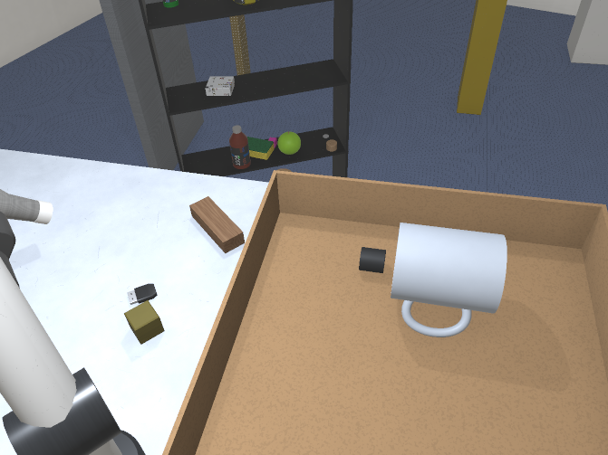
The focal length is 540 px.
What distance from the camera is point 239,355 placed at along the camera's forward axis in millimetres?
597

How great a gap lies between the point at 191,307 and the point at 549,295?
1.390 feet

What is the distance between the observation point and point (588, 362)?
582 mm

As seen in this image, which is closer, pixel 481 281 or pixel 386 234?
pixel 481 281

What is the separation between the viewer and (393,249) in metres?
0.704

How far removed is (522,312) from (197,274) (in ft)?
1.284

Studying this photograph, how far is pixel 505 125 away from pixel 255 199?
2.003 metres

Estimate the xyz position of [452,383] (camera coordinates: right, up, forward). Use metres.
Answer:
(0.154, -0.163, 0.568)

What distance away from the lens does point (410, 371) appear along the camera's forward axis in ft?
1.900

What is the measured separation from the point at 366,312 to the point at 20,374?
381 millimetres

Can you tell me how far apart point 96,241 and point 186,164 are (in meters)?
1.201

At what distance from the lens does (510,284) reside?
658mm

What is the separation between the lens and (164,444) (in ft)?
1.741

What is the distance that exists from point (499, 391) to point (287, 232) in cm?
32.2

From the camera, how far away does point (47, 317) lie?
2.117ft

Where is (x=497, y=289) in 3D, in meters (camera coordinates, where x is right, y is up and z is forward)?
(0.194, -0.063, 0.553)

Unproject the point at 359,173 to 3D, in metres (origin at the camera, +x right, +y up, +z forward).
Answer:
(0.231, 0.228, 2.278)

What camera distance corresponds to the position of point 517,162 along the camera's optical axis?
2.292 meters

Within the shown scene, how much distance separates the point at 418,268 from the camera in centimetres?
56.4
